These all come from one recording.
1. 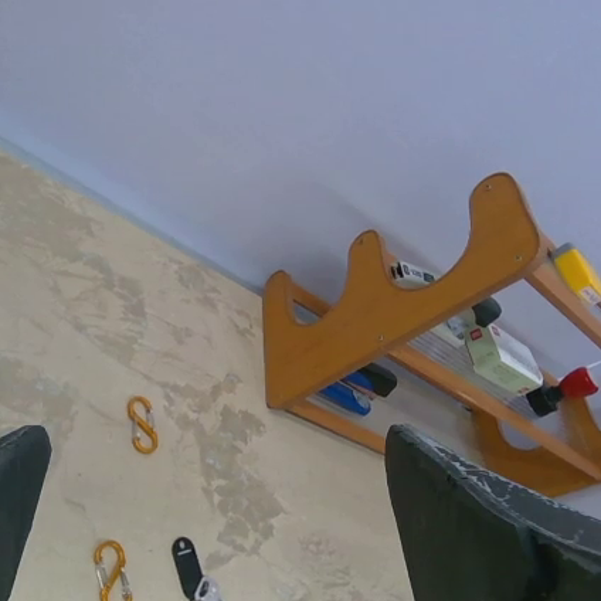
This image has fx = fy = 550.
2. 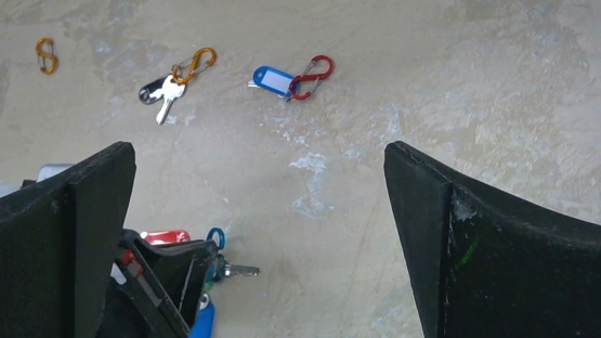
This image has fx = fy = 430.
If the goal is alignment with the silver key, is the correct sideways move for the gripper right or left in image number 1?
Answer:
left
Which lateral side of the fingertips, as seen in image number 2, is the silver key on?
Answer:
left
